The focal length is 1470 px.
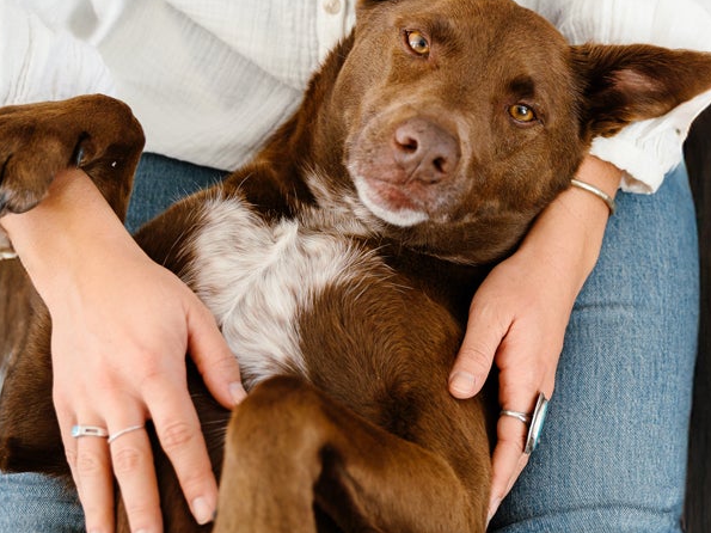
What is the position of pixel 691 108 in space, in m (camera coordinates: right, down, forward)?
(0.38, -0.18, 1.80)

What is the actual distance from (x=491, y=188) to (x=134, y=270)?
0.41 meters

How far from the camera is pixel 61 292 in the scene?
1555mm

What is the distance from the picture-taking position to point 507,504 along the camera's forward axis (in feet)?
5.96

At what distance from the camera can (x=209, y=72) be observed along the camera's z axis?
6.03 ft

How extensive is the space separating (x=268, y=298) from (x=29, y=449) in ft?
1.07

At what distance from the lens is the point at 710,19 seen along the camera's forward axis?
1772 mm

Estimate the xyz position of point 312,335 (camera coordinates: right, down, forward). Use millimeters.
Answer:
(-48, 74, 1598)

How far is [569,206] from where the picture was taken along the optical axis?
5.82ft

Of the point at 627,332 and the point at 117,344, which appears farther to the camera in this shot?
the point at 627,332

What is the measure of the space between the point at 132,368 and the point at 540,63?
567mm

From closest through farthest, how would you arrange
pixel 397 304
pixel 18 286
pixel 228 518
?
pixel 228 518
pixel 397 304
pixel 18 286

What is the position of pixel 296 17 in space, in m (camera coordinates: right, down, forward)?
(-0.07, -0.30, 1.77)

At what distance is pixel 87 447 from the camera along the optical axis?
1540 mm

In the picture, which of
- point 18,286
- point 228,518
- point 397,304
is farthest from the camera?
point 18,286

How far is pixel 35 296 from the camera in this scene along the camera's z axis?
5.56 feet

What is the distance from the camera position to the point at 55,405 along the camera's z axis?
1.58m

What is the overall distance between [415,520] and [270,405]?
191 millimetres

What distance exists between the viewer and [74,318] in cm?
154

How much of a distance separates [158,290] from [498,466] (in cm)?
44

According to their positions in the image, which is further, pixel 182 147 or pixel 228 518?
pixel 182 147

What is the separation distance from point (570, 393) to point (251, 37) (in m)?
0.57
